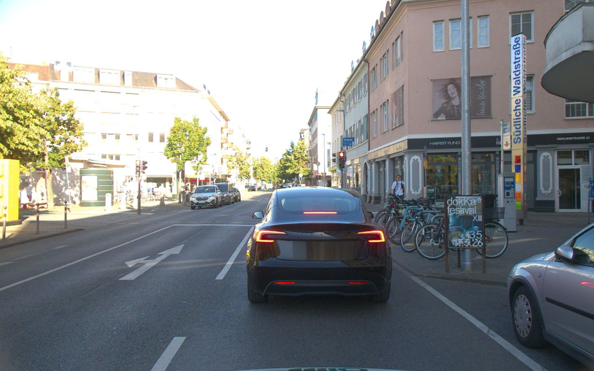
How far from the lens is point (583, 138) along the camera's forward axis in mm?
24596

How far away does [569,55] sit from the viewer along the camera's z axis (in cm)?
921

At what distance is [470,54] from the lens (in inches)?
338

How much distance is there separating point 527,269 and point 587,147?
2323 cm

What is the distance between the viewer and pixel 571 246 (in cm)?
410

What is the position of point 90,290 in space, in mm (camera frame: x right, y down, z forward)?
(-3068, 1501, 7266)

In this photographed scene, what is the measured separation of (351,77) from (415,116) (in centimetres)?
2061

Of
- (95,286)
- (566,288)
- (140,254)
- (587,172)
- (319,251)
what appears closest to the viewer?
(566,288)

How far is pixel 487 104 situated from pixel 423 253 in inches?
724

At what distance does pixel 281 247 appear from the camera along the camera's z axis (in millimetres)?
5731

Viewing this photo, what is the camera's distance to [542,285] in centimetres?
462

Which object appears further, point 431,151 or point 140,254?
point 431,151

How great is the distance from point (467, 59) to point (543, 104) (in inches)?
758

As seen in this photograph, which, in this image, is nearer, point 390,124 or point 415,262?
point 415,262

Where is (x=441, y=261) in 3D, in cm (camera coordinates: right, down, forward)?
(273, 147, 975)

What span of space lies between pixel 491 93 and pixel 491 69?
1210 mm

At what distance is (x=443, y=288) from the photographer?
740cm

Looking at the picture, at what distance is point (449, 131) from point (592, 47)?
18.2m

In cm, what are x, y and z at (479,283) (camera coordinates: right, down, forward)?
(274, 149, 769)

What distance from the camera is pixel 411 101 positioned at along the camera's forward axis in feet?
89.9

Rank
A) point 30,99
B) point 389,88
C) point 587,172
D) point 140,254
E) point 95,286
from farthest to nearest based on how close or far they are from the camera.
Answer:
point 389,88
point 587,172
point 30,99
point 140,254
point 95,286

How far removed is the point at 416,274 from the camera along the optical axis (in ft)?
28.2

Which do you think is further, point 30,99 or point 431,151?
point 431,151
